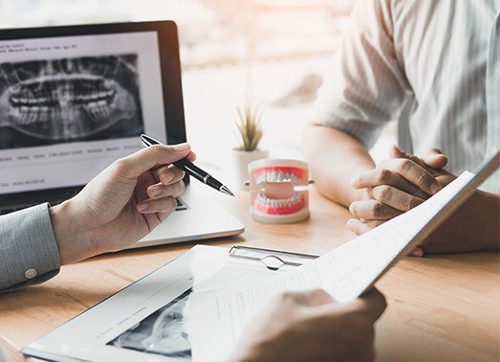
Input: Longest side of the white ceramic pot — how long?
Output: 0.06 metres
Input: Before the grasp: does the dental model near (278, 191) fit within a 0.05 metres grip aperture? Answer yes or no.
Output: no
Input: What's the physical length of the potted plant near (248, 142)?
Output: 0.12 metres
